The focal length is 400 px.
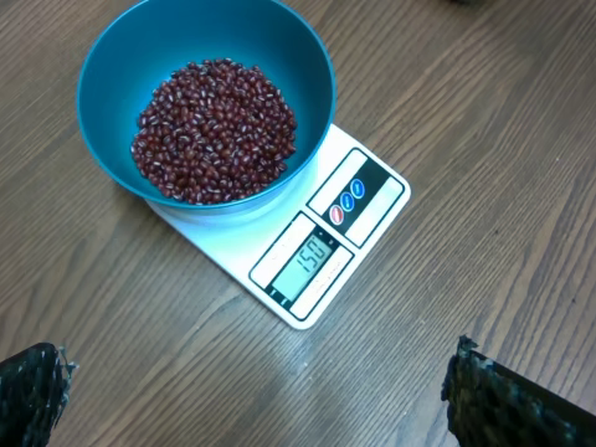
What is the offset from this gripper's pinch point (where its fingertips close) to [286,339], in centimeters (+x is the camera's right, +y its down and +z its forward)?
(0.0, 5.6, 21.7)

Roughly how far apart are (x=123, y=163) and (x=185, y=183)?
0.046 m

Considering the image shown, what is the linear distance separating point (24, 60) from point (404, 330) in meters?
0.426

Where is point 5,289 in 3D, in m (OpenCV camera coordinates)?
(-0.236, 0.054, 0.303)

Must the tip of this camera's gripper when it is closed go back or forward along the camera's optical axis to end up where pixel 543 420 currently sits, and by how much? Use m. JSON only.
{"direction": "back", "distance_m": 0.025}

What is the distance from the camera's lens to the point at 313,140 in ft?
0.917

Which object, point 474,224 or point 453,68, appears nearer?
point 474,224

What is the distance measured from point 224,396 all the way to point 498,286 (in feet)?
0.767

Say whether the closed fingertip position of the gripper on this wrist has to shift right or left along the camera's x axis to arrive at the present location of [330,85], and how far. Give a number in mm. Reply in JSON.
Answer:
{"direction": "right", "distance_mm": 31}

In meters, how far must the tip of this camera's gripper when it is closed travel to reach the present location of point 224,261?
0.214

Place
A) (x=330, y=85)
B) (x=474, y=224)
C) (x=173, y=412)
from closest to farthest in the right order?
(x=330, y=85), (x=173, y=412), (x=474, y=224)

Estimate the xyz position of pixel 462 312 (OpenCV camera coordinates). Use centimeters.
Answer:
(12.9, 7.0, 33.0)

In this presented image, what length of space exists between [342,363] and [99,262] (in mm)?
209

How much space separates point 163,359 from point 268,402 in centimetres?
8.6

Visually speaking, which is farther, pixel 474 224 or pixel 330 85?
pixel 474 224

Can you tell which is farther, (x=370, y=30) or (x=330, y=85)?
(x=370, y=30)

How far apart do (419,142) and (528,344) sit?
7.33 inches

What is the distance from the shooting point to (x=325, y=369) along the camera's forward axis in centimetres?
30.8

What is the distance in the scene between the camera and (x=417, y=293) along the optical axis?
0.332 meters

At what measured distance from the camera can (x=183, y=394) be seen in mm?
293

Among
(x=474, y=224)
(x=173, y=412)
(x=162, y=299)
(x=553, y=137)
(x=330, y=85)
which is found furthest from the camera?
(x=553, y=137)

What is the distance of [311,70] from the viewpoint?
28.9 cm

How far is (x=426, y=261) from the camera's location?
1.115ft

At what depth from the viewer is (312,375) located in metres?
0.306

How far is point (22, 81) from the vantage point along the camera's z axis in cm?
35.9

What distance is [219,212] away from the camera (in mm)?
261

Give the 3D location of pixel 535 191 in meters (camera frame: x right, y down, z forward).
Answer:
(0.204, -0.027, 0.367)
